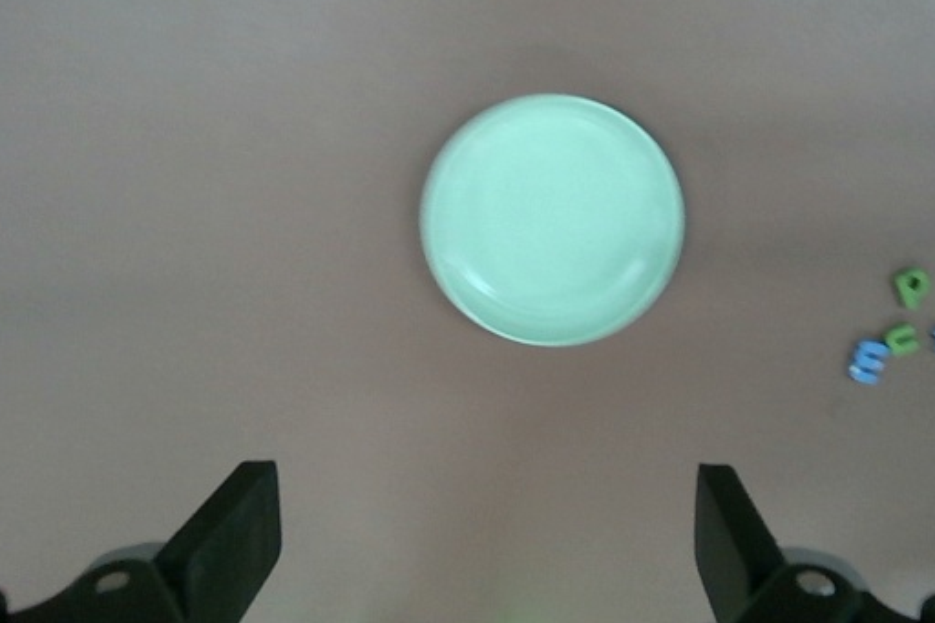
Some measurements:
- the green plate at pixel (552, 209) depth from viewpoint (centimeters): 57
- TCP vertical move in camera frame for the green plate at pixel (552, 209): up
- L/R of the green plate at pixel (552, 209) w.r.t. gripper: right
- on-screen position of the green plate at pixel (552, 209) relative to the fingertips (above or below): above
